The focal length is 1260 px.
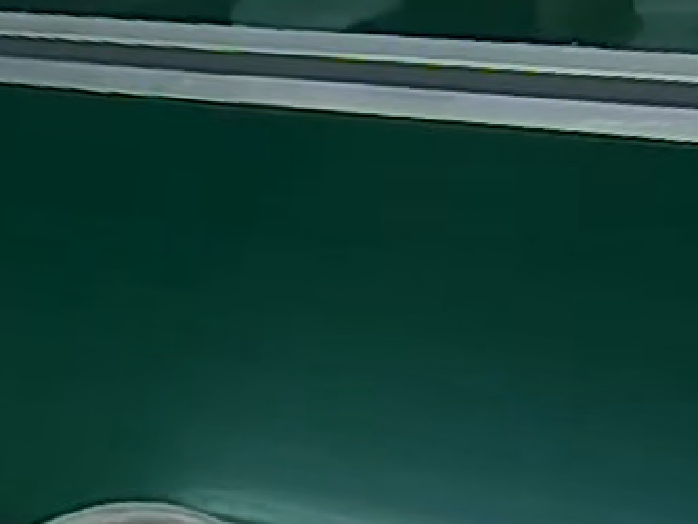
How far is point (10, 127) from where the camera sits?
0.969 metres

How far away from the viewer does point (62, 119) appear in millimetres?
982

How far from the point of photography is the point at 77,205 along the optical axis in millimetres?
1014

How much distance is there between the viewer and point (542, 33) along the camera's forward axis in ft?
3.966

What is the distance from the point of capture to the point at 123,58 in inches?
38.75

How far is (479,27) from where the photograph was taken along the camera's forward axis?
1221 millimetres

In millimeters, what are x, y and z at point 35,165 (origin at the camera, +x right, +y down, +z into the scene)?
(-252, -77, 990)

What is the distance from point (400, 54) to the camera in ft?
3.290

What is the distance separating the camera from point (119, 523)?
0.530m

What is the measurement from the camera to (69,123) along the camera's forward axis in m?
0.986
